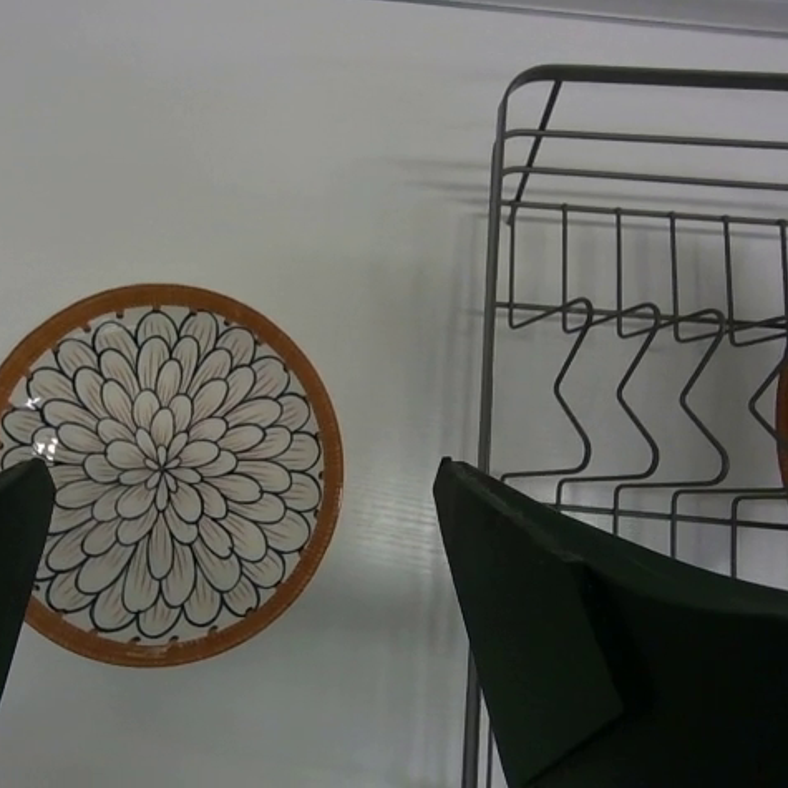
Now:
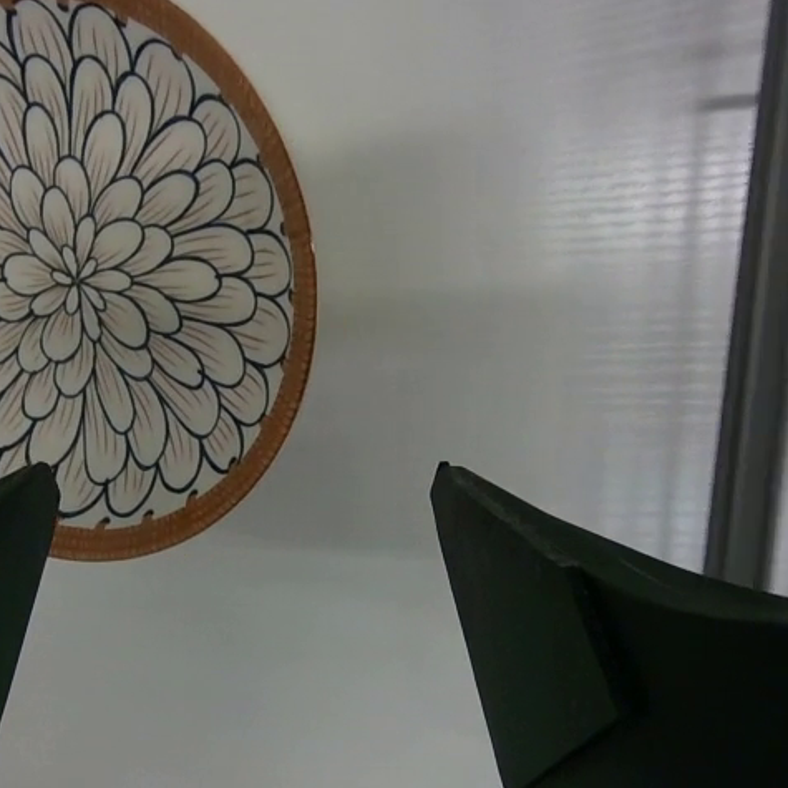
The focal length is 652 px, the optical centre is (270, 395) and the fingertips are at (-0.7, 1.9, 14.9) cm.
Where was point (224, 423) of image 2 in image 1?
[243, 585]
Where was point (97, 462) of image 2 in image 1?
[132, 596]
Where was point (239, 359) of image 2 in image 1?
[263, 545]
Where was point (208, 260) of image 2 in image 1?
[257, 480]
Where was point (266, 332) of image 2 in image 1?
[289, 532]
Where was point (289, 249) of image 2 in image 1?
[322, 487]
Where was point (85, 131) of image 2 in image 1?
[201, 384]
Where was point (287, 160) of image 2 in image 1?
[339, 441]
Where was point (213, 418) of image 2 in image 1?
[234, 580]
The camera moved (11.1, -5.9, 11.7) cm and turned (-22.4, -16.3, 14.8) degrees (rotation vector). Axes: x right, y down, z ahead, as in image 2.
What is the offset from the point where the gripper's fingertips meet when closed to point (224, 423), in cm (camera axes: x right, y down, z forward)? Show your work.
Match in image 1: (243, 585)
Lens distortion: small
Corrected for the turn = (243, 585) rotated by (22.4, 16.3, -14.8) degrees = (447, 304)
Shift in x = 447 − 224 = 223 px
Pixels from centre = 447 − 270 = 177 px
Depth = (focal length × move right − pixels from centre × move ahead) / shift = (652 × 11.1 − 177 × 11.7) / 223 = (7237.2 − 2070.9) / 223 = 5166.3 / 223 = 23.2 cm
Right of the camera = (x − centre x) × depth / focal length = (224 − 270) × 23.2 / 652 = -1.6 cm
Down from the camera = (y − centre y) × depth / focal length = (423 − 395) × 23.2 / 652 = 1.0 cm
Offset = (right, down, depth) − fingertips = (-1.6, 1.0, 23.2) − (-0.7, 1.9, 14.9) = (-0.9, -0.9, 8.3) cm
If I closed now, would that point be between the fingertips? no
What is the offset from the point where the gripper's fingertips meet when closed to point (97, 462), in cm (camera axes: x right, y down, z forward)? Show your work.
Match in image 1: (132, 596)
Lens distortion: small
Corrected for the turn = (132, 596) rotated by (22.4, 16.3, -14.8) degrees = (342, 338)
Shift in x = 342 − 97 = 245 px
Pixels from centre = 342 − 270 = 72 px
Depth = (focal length × move right − pixels from centre × move ahead) / shift = (652 × 11.1 − 72 × 11.7) / 245 = (7237.2 − 842.4) / 245 = 6394.8 / 245 = 26.1 cm
Right of the camera = (x − centre x) × depth / focal length = (97 − 270) × 26.1 / 652 = -6.9 cm
Down from the camera = (y − centre y) × depth / focal length = (462 − 395) × 26.1 / 652 = 2.7 cm
Offset = (right, down, depth) − fingertips = (-6.9, 2.7, 26.1) − (-0.7, 1.9, 14.9) = (-6.2, 0.8, 11.2) cm
If I closed now, would that point be between the fingertips? no
